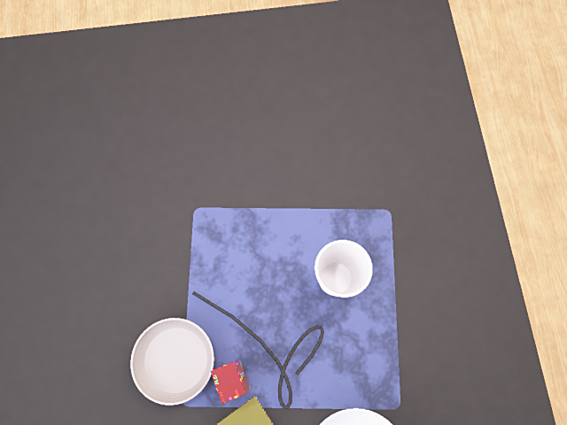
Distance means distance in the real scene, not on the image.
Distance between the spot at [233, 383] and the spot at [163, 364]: 136 millimeters
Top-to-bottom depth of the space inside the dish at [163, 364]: 22 millimeters
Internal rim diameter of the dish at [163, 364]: 115 millimeters
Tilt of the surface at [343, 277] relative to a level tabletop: 0°
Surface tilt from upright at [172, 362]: 90°
